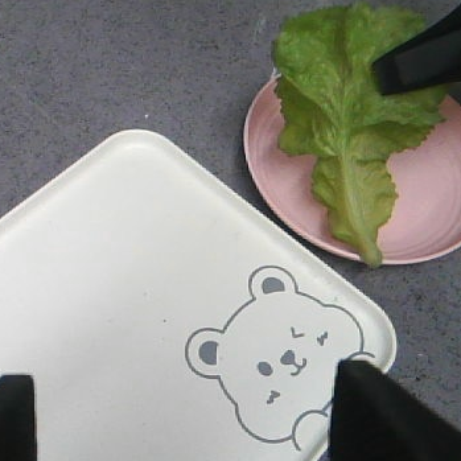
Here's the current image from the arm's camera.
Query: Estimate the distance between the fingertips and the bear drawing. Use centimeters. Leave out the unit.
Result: 33.1
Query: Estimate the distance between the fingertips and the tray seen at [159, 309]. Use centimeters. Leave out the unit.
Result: 33.1
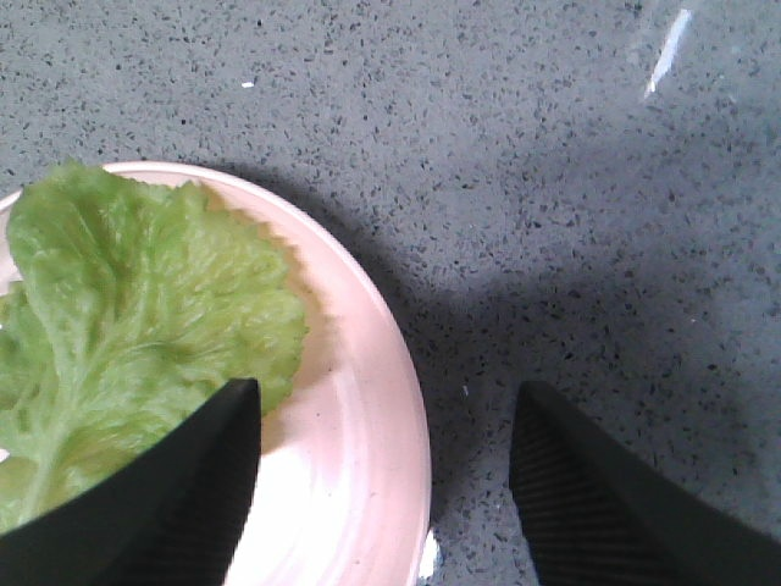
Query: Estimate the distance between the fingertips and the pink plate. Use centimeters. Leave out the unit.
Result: 8.7
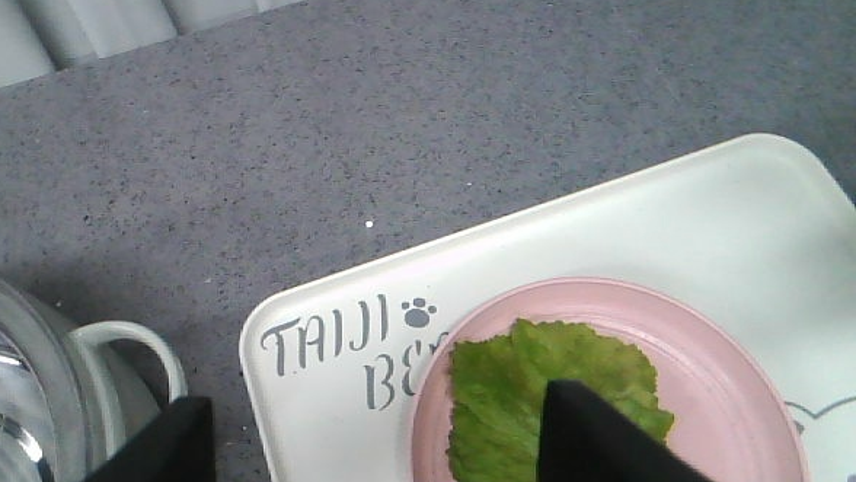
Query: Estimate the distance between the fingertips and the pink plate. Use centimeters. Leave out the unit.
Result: 34.3
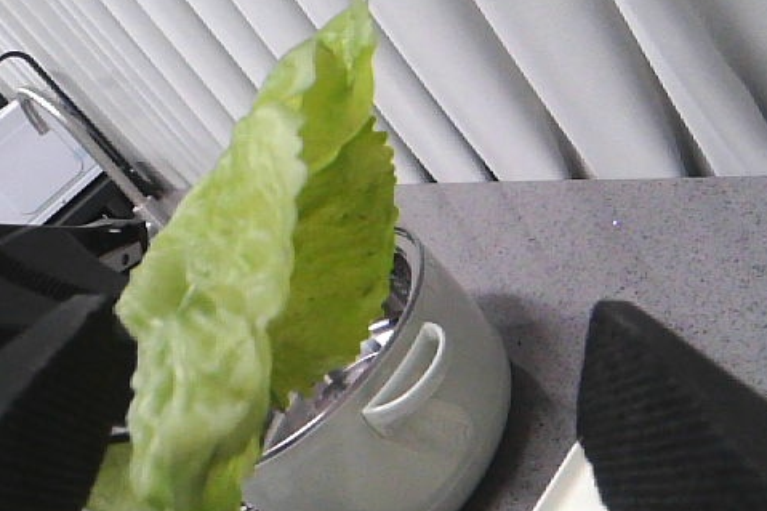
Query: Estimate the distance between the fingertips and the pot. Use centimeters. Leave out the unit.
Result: 40.4
